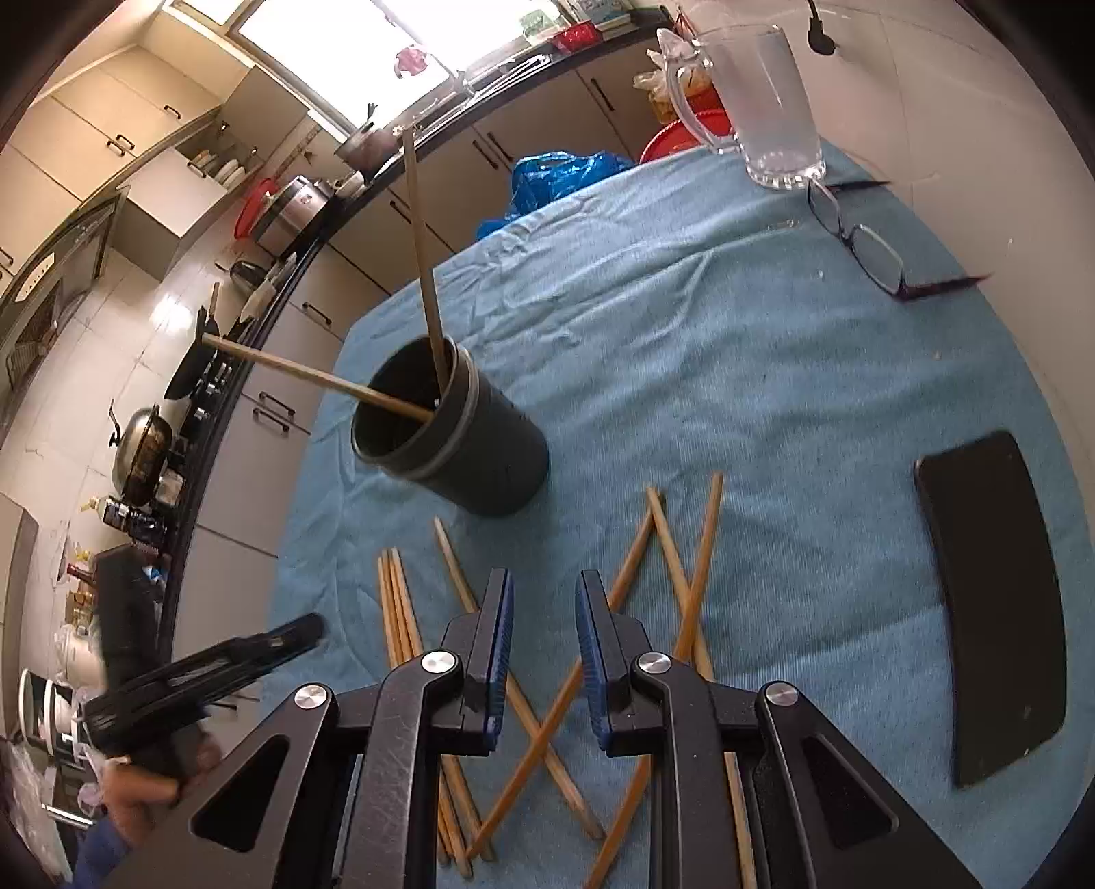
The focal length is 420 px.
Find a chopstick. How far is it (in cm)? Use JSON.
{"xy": [534, 727], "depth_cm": 19.6}
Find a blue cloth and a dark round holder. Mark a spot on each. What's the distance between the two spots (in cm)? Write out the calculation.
Blue cloth: at (675, 319), depth ≈ 26.6 cm
Dark round holder: at (480, 455), depth ≈ 22.5 cm
Offset in the image plane ≈ 15.8 cm
Depth offset = 26.6 − 22.5 = 4.1 cm
Total distance = √(offset in the image plane² + depth offset²) = √(15.8² + 4.1²) = 16.3 cm
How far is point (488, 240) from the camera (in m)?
0.472
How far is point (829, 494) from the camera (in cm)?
17.2
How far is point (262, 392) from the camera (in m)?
1.010
